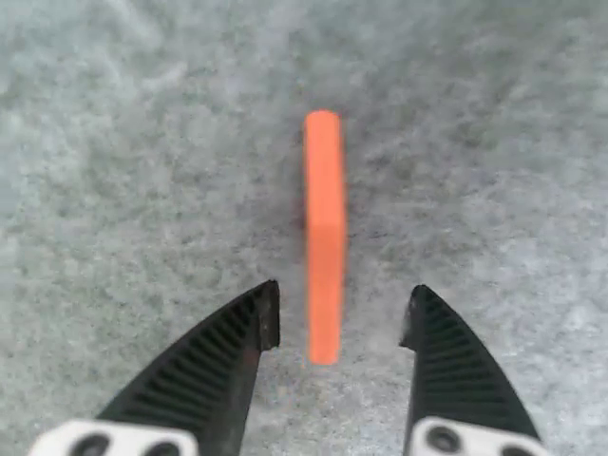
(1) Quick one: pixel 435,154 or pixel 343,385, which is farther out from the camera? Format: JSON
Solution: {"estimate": "pixel 343,385"}
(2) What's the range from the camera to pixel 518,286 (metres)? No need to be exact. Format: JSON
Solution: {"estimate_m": 0.15}
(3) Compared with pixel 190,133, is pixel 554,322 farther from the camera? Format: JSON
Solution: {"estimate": true}
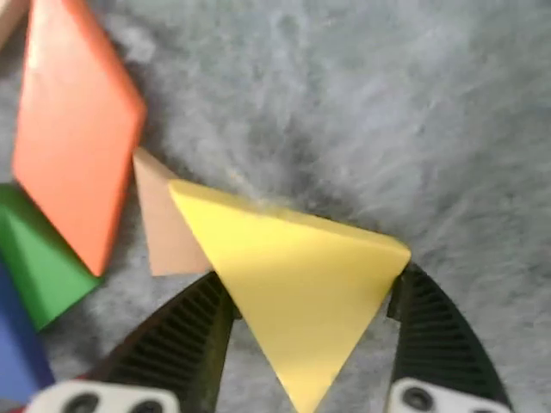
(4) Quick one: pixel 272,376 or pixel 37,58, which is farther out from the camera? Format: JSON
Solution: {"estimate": "pixel 272,376"}
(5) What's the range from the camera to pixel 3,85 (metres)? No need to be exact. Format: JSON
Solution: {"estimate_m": 0.09}
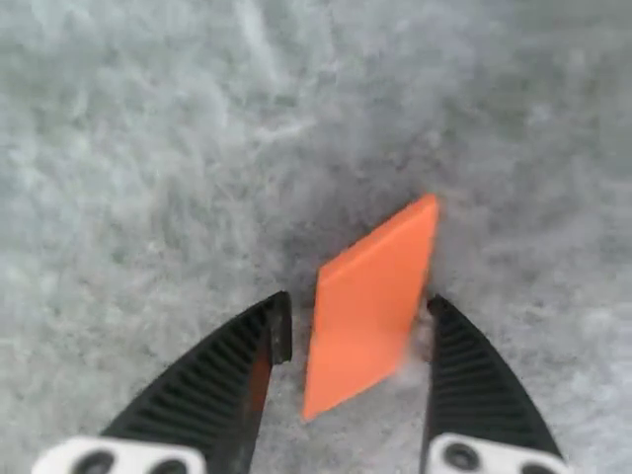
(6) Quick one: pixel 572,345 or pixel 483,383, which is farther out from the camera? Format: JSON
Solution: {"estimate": "pixel 572,345"}
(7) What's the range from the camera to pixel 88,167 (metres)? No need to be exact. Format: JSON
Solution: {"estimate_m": 0.11}
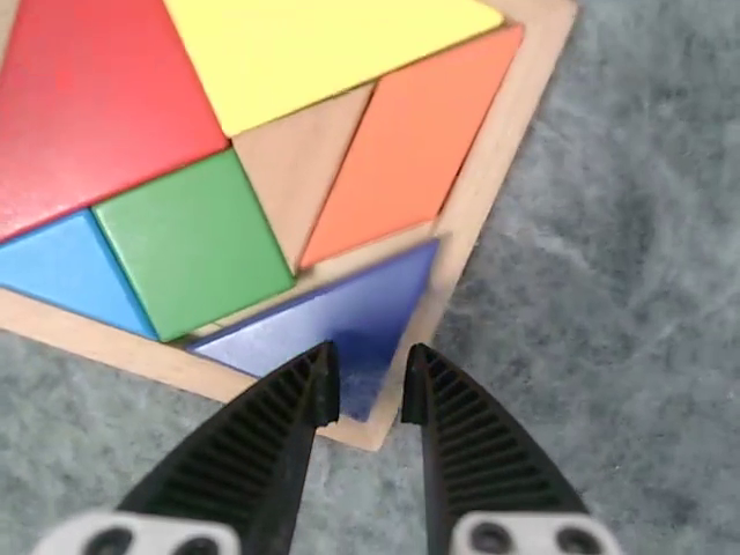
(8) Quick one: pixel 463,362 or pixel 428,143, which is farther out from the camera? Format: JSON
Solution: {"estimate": "pixel 463,362"}
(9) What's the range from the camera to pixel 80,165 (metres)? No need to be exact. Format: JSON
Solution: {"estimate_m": 0.12}
